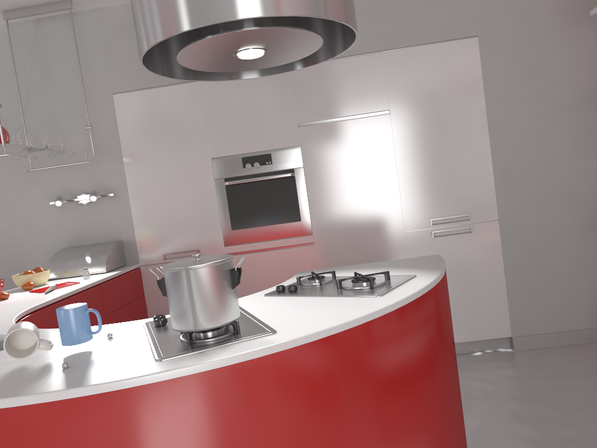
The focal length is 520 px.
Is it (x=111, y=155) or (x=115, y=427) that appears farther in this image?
(x=111, y=155)

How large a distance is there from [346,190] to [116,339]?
84.8 inches

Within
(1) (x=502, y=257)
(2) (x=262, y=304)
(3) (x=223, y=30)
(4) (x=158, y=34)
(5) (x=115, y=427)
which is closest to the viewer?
(5) (x=115, y=427)

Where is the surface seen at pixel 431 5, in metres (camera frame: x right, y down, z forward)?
(0.84, -1.38, 3.26)

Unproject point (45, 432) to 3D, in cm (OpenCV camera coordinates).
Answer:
(-53, 44, 109)

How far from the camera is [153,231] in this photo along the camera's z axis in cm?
350

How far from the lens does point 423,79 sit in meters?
3.30

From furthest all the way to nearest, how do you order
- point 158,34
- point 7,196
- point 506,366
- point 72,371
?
point 7,196
point 506,366
point 158,34
point 72,371

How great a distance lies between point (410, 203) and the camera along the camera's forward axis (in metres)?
3.36

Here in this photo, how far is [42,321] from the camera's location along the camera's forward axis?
7.70 ft

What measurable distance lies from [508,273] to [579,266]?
1.46ft

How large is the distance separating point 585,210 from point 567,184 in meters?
0.20

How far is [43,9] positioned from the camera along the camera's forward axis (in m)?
3.24

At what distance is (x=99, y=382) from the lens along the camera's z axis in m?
1.11

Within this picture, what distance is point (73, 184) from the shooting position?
11.6 feet

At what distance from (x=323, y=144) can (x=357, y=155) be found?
231 millimetres

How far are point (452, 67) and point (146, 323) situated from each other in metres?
2.57

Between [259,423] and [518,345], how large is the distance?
2.66 metres

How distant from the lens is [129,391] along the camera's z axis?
1.11 m

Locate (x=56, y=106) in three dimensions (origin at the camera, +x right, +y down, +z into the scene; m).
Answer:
(-1.63, -0.79, 3.49)

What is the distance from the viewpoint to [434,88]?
10.8ft

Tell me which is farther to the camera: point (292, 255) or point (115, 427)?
point (292, 255)

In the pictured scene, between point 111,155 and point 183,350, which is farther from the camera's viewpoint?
point 111,155
